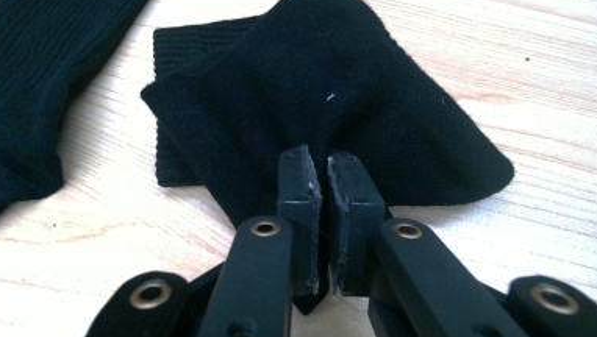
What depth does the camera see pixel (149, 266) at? Approx. 4.1 inches
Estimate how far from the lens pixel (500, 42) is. Approx. 5.6 inches
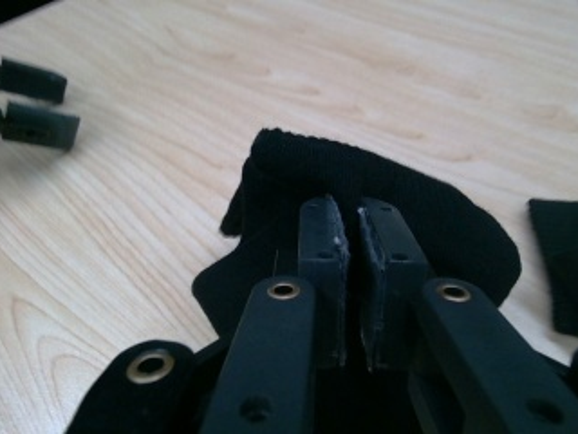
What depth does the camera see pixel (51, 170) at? Approx. 10.5 inches
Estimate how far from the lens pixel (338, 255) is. Approx. 3.2 inches
